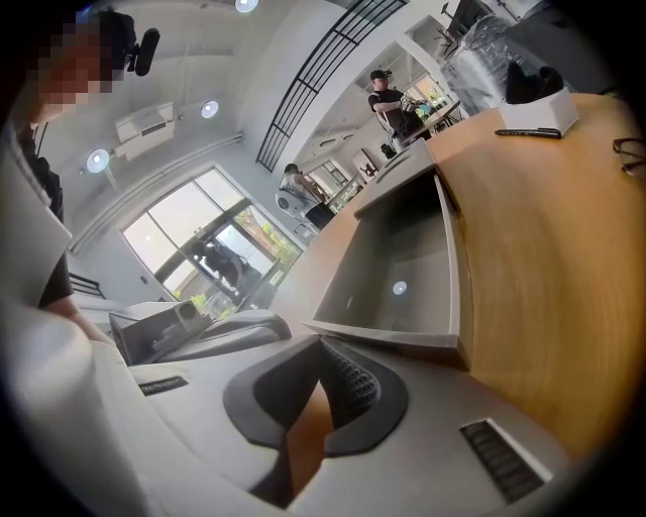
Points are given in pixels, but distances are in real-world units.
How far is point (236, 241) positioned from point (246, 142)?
407.5cm

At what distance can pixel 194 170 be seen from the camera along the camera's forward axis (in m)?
3.828

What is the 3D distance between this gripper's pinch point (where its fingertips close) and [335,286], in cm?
4.9

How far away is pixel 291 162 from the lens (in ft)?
15.884

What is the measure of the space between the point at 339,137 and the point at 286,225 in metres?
4.984

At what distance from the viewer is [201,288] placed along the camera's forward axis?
3497 mm

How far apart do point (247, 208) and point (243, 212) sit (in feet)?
0.739

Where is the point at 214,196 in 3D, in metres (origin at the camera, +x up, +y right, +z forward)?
(2.026, -3.754, 4.395)

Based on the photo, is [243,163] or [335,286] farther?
[243,163]

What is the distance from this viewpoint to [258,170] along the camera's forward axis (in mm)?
5281

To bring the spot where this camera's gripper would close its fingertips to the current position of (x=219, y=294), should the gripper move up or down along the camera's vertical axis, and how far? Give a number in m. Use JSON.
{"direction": "down", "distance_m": 1.055}

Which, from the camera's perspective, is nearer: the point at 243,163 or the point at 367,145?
the point at 243,163

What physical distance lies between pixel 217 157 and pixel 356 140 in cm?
668.7

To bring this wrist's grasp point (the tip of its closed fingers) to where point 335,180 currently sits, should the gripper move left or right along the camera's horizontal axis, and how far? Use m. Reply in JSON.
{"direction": "right", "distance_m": 0.702}

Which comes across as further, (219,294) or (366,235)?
(219,294)

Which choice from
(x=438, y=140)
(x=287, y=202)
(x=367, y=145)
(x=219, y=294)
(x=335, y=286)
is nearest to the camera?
(x=335, y=286)

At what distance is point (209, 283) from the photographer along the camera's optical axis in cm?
366.2

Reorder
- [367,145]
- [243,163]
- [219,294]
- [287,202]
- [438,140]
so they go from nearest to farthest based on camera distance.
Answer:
[438,140] < [287,202] < [219,294] < [243,163] < [367,145]

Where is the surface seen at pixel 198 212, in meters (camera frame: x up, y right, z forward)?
(1.354, -3.972, 3.937)

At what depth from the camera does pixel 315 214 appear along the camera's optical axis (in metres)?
2.445

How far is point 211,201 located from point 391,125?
5.387 m

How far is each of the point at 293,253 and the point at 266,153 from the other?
3994mm

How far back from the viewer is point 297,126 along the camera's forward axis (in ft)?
12.578

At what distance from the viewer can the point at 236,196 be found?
4.875 metres

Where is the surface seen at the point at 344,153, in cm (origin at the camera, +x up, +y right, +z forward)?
(575.6, 120.0, 768.6)

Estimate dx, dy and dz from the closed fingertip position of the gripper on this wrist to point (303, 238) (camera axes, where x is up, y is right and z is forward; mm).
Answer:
(668, -752, 5535)

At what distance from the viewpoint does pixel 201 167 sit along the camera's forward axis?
402.7 cm
